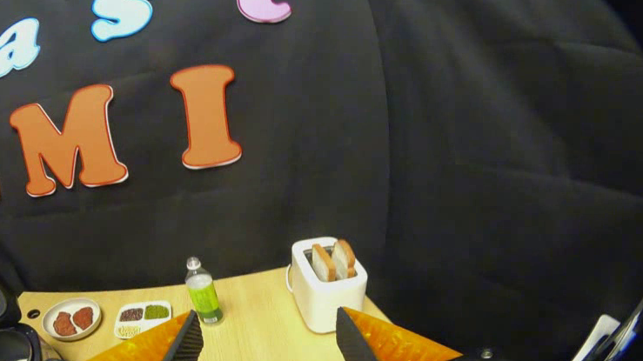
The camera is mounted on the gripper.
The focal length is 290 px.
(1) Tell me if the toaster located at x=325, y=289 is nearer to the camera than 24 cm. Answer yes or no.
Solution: no
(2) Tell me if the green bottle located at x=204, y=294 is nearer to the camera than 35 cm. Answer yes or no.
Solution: no
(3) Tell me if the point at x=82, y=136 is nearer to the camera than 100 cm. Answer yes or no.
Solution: yes
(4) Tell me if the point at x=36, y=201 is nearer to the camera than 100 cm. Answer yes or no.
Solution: yes
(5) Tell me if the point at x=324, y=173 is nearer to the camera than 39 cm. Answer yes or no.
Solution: no
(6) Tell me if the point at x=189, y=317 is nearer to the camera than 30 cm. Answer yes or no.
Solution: yes
